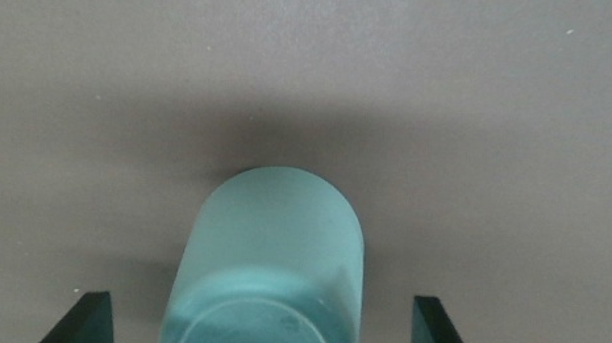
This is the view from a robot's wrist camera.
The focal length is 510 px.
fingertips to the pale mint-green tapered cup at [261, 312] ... 3 centimetres
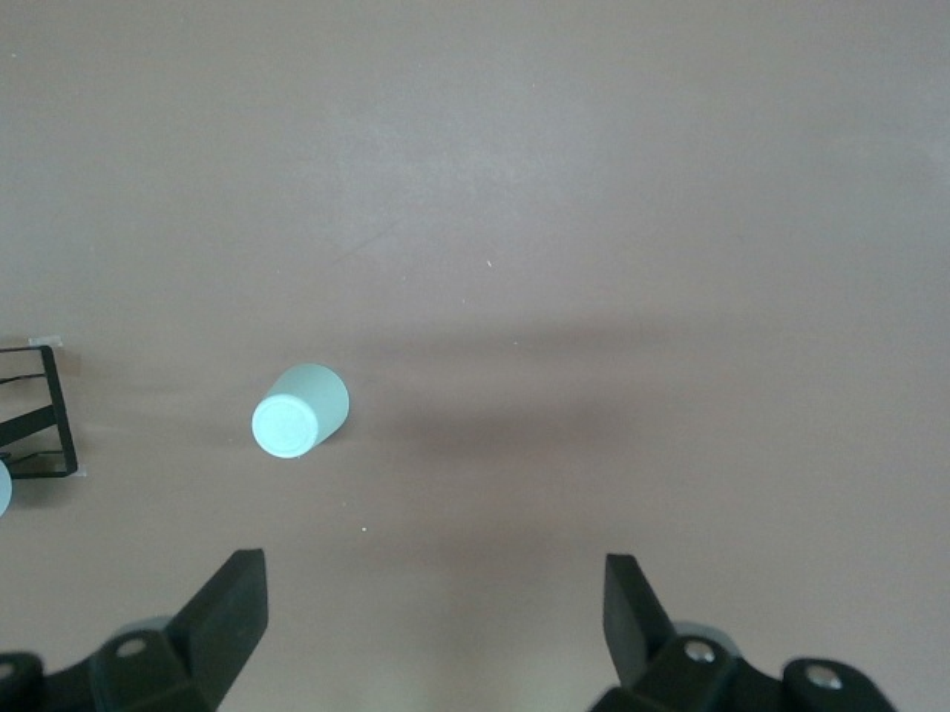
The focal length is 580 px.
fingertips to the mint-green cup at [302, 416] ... 34 centimetres
